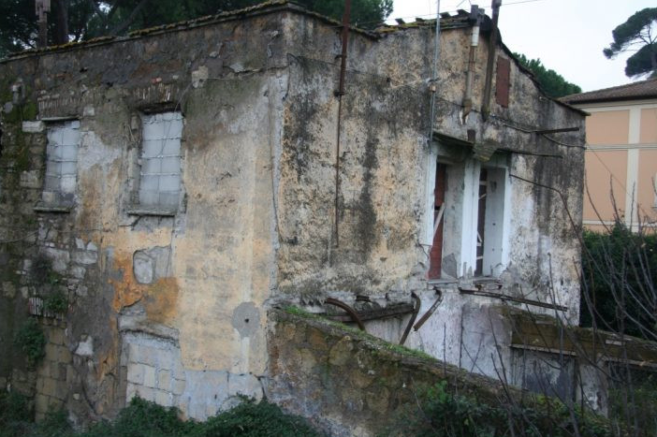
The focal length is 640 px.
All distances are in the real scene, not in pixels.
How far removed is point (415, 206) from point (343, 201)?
1.37 m

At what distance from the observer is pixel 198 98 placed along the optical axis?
714 centimetres

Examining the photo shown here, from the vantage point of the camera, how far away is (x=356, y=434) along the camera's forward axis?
19.0ft

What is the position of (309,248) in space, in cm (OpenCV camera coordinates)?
(-20, 32, 680)

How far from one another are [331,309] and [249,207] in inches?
57.3

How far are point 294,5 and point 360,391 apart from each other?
12.7 ft

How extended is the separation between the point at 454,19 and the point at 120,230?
5.29m

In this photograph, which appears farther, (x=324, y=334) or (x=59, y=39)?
(x=59, y=39)

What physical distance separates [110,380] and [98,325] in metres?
0.71

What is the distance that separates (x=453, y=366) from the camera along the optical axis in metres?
5.65

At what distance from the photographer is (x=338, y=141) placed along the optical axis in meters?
7.02

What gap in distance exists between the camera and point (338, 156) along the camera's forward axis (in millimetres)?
7030

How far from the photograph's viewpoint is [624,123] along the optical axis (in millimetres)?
24807

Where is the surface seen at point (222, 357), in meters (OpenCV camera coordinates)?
(-1.13, 1.48, 6.76)

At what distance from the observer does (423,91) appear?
26.8 ft

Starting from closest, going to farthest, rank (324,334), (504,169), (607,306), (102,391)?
(324,334)
(102,391)
(504,169)
(607,306)

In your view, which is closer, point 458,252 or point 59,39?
point 458,252

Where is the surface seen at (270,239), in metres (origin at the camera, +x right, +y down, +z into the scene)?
(-0.59, 0.21, 6.54)

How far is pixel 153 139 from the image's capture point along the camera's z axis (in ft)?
25.4

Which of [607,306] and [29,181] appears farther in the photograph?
[607,306]

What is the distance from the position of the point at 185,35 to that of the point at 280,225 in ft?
8.51

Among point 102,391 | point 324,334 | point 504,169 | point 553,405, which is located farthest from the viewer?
point 504,169

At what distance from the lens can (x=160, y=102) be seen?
7.48 metres
